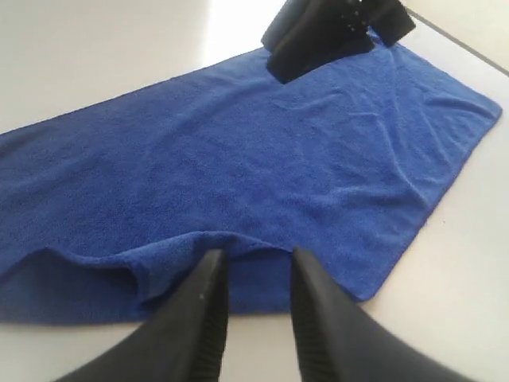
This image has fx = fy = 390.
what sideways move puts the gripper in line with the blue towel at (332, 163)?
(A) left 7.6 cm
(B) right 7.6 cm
(B) right 7.6 cm
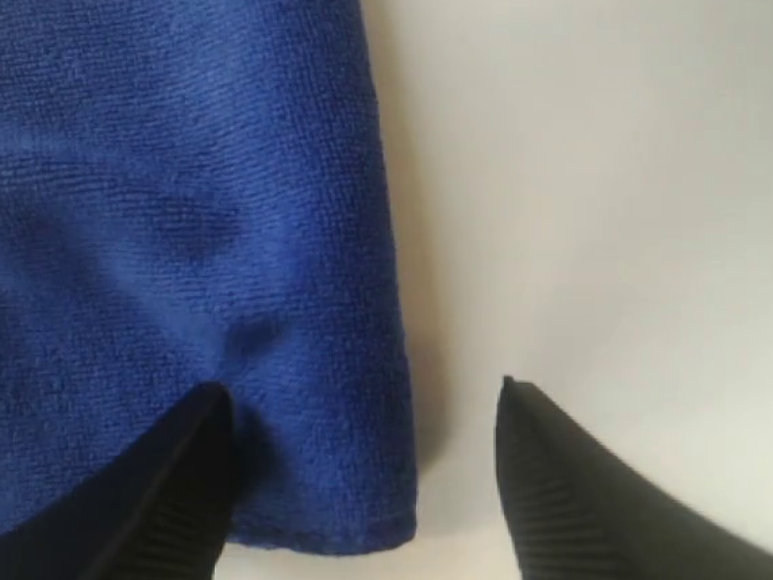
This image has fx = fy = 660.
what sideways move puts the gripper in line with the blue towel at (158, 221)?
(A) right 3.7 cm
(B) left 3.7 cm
(B) left 3.7 cm
